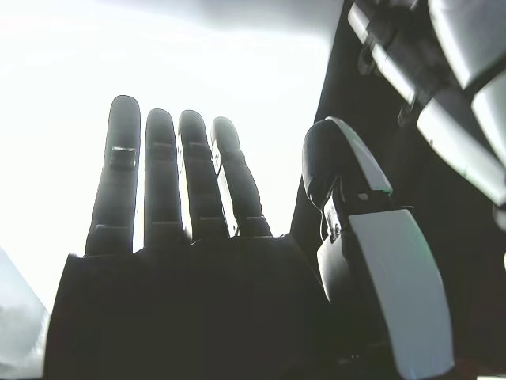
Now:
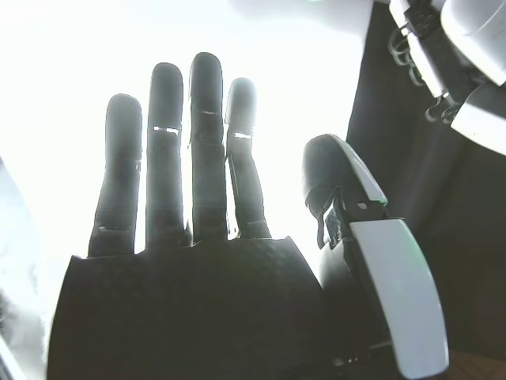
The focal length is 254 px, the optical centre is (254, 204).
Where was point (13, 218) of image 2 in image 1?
out of view
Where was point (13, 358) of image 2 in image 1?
out of view
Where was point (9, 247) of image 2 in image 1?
out of view
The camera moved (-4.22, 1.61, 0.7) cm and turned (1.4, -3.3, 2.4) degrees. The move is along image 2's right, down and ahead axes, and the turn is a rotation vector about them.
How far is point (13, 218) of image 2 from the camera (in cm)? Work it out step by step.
Match in image 1: out of view, so can't triangulate
Depth ≈ 27.5 cm
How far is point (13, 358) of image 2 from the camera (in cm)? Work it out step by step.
Match in image 1: out of view, so can't triangulate
Depth ≈ 30.0 cm
